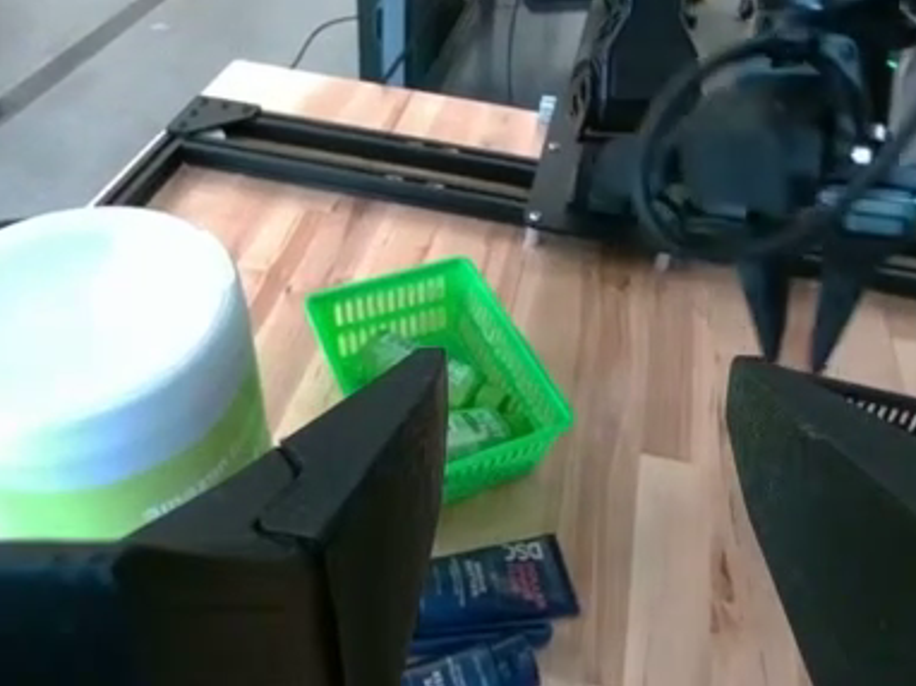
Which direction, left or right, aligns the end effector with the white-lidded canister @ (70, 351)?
left
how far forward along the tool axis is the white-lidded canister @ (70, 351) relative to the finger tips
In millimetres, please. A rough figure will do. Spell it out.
one hundred nineteen millimetres
